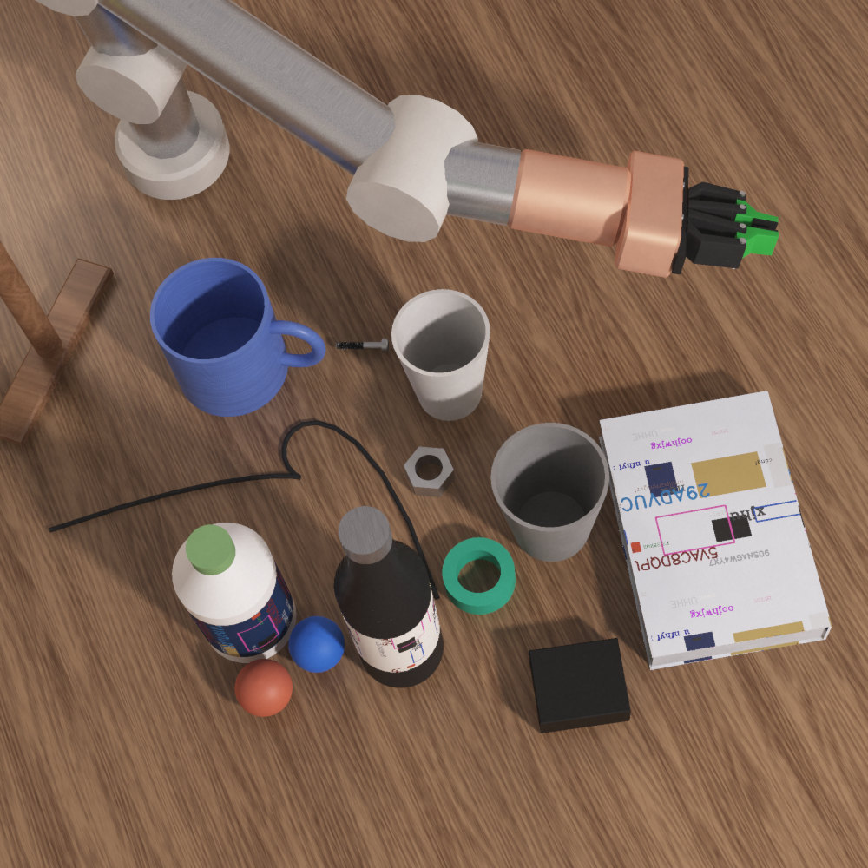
### what's the real distance the box at column 579, row 685 to the bottle at column 234, row 591
(Unit: inches) Return JSON.
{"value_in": 10}

### How far is it from the ball at column 263, row 687 over to pixel column 44, row 413? (Unit: inches) Return JSON.
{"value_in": 12}

### How far is the box at column 579, row 685 from me, looking through this camera? (Unit: inches) Return JSON.
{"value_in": 44}

### Tell me the distance between the camera and the ball at column 263, row 687. (Unit: inches) Return JSON.
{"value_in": 44}

### Say whether pixel column 44, row 413 is located less than 120 inches from the camera that shot this. Return JSON.
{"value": true}

### Am I right that pixel column 22, row 230 is closer to the camera than the bottle at column 234, row 591, or not? Return JSON.
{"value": false}

### Pixel column 502, row 550: more than 27 inches from the lens or not? Return JSON.
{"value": true}

